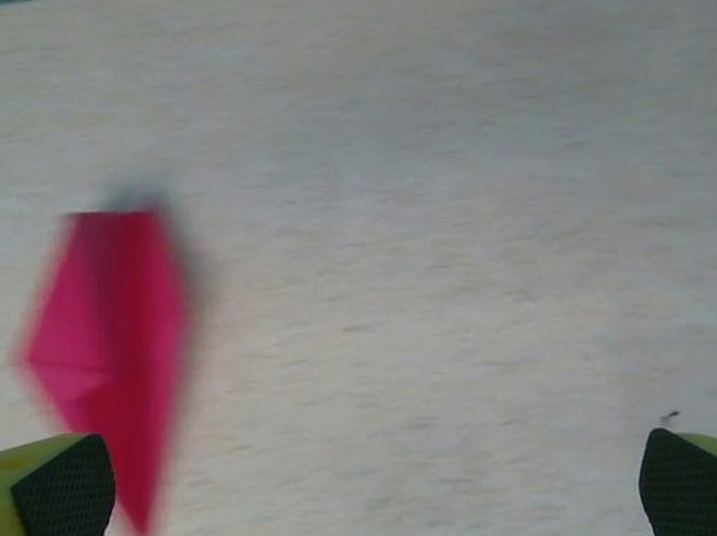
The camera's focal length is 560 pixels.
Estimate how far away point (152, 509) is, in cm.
30.2
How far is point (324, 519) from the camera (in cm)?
29.7
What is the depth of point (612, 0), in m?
0.385
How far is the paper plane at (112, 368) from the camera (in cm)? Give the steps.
Actual span ≈ 8.8 cm
Opposite edges: (24, 354), (177, 379)
Span in pixels = √((177 - 24)² + (379 - 354)²) = 155 px
Depth = focal length × actual span / span in pixels = 560 × 8.8 / 155 = 31.8 cm
